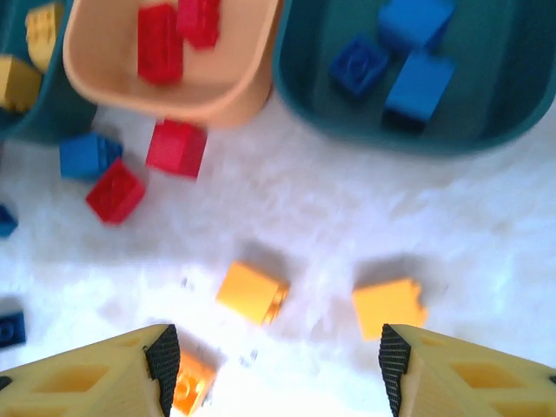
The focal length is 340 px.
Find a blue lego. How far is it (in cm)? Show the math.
Location: (360, 65)
Edge pixels: (341, 85), (377, 46)
Apparent size = √((377 − 341)² + (85 − 46)²) = 53 px
Physical size ≈ 3.7 cm
Depth = focal length × physical size ÷ apparent size = 340 × 3.7 ÷ 53 = 23.7 cm
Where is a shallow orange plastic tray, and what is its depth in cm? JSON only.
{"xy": [217, 103], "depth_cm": 22.6}
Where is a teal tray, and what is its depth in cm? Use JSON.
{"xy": [499, 41], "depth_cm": 24.7}
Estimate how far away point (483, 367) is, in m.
0.069
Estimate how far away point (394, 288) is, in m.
0.222
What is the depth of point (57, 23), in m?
0.325
